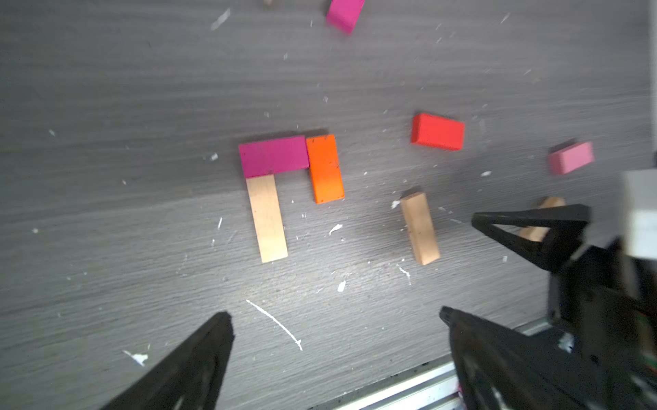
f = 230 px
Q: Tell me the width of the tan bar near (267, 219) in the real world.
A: Approximately 25 mm.
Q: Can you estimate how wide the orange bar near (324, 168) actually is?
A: The orange bar near (324, 168): about 29 mm.
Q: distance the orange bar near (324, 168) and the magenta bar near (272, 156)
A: Roughly 49 mm.
